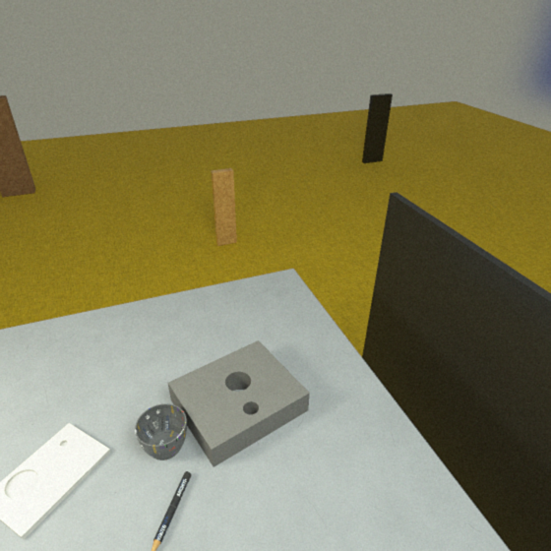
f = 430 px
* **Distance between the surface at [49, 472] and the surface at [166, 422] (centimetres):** 17
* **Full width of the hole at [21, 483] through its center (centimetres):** 4
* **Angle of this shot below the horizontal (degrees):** 34
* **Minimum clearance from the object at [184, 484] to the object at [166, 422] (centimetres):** 3
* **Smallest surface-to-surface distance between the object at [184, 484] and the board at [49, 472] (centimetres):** 12
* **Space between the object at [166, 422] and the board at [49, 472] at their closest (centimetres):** 5
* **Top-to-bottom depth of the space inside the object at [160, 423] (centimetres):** 5
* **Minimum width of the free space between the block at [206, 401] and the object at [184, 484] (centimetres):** 3
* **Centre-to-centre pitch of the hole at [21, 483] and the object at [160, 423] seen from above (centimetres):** 20
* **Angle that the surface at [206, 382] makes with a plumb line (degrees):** 90
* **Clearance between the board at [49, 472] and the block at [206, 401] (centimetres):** 11
